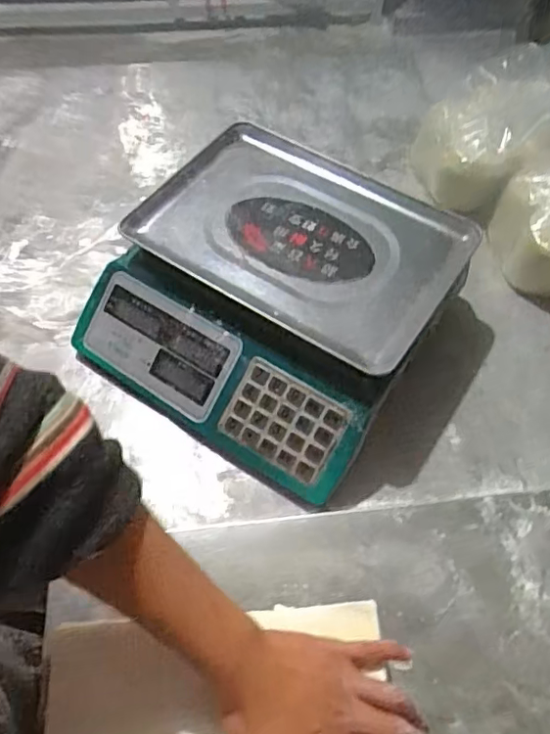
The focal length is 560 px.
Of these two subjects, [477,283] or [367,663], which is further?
[477,283]

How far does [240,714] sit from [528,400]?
0.452 metres

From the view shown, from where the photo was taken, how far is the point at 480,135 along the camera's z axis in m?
0.736

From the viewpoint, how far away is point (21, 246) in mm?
702

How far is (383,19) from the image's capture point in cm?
228.4

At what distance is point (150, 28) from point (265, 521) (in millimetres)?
2547

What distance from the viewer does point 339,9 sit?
2148 mm

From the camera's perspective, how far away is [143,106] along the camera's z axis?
89.9 centimetres

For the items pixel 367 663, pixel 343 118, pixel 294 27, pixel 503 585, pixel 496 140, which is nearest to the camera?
pixel 367 663

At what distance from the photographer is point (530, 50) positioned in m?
0.771

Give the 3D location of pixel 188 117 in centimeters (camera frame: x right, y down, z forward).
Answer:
(-13.9, -39.8, 89.7)

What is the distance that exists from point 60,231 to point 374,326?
1.415 ft

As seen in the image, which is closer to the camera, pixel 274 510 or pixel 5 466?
pixel 5 466

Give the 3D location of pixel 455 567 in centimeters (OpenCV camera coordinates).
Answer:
(17.0, 18.8, 52.8)

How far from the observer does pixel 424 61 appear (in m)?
0.906

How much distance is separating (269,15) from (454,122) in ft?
6.932

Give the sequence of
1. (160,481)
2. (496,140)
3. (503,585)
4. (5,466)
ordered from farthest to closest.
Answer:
(496,140) > (160,481) > (503,585) > (5,466)

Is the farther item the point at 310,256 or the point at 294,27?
the point at 294,27

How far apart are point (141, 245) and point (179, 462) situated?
23.3cm

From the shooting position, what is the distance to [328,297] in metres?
0.581

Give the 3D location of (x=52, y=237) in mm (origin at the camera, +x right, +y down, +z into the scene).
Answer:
(-284, -165, 715)

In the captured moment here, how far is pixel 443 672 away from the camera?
1.584 feet
